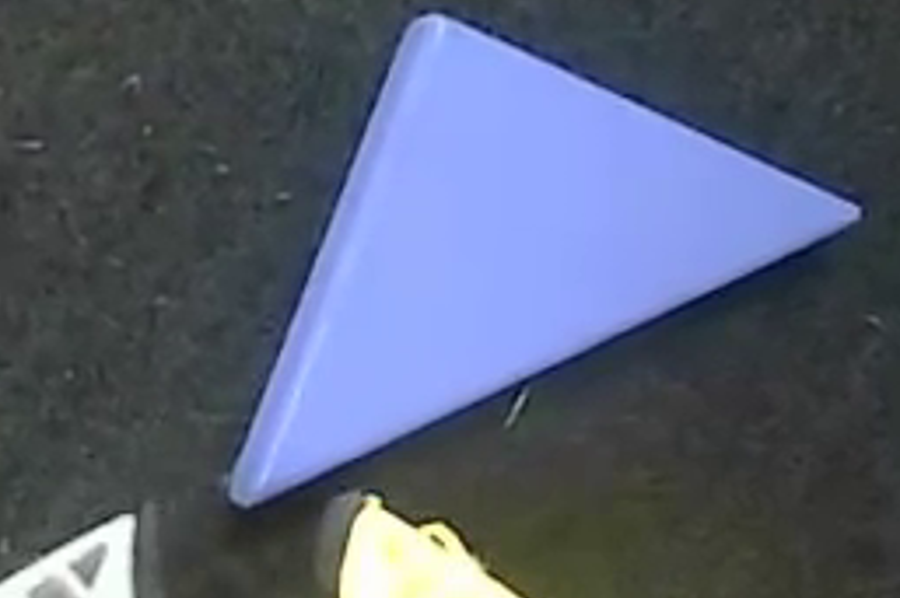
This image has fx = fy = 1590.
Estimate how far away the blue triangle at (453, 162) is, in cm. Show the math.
Real size ≈ 3.3 cm
Endpoints: (400, 48), (549, 365)
Size in the image = √((549 − 400)² + (365 − 48)²) = 350 px
Depth = focal length × real size / size in the image = 1590 × 3.3 / 350 = 15.0 cm
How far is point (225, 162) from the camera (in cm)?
15.0
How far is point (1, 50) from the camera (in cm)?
14.6
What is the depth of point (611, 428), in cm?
15.7
